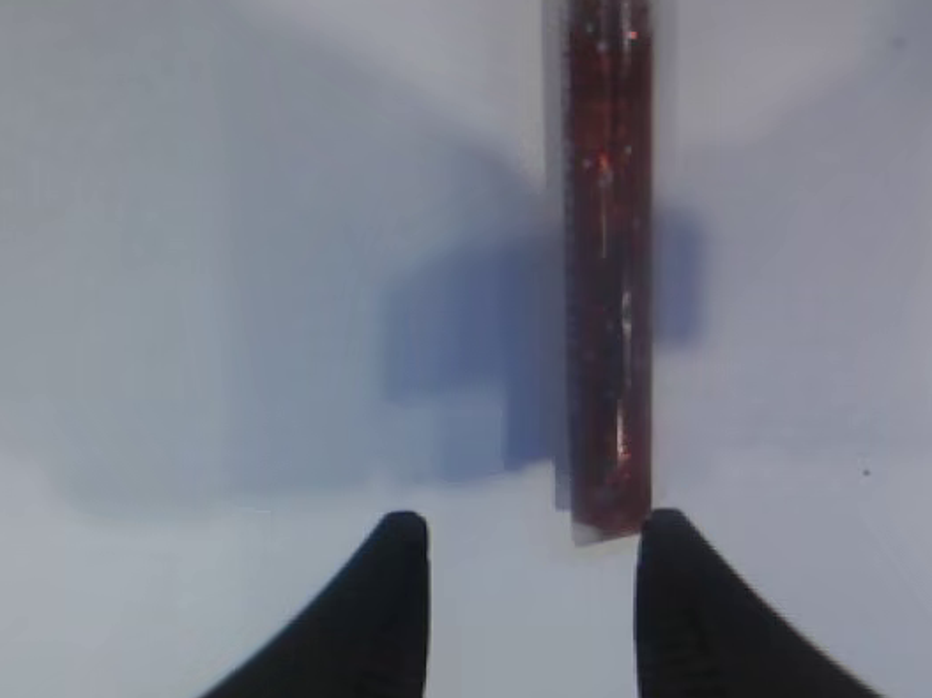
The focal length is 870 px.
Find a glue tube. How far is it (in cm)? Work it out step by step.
Location: (607, 265)
Edge pixels: (565, 243), (651, 243)
Apparent size = 651 - 565 = 86 px
True size ≈ 1.4 cm
Depth = focal length * true size / apparent size = 870 * 1.4 / 86 = 14.2 cm
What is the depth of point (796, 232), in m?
0.149
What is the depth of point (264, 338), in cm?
14.0
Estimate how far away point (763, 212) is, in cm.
14.8
